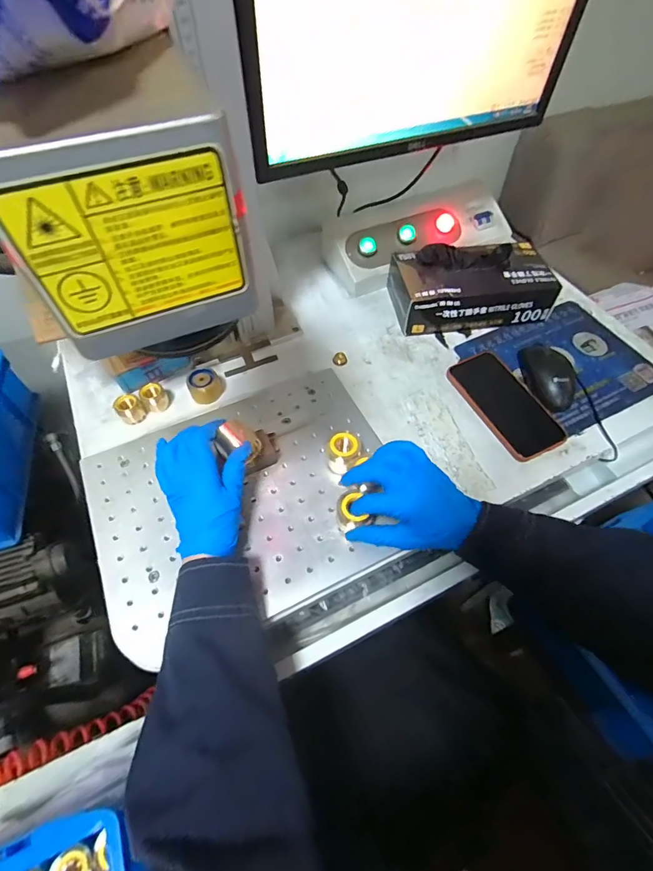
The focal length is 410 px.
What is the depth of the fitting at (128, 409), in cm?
52.3
